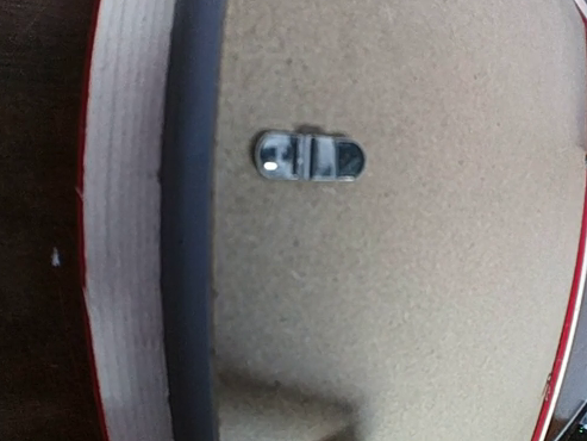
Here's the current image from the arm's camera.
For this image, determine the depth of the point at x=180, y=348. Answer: It's about 3.3 inches away.
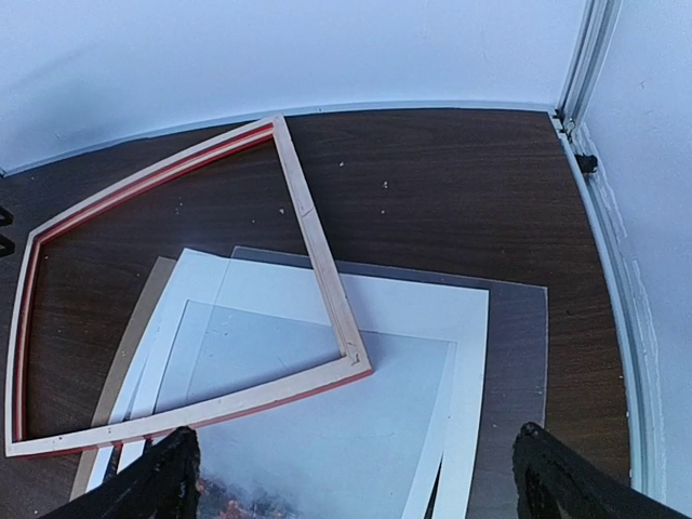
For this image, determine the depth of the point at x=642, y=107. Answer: It's about 10.9 inches away.
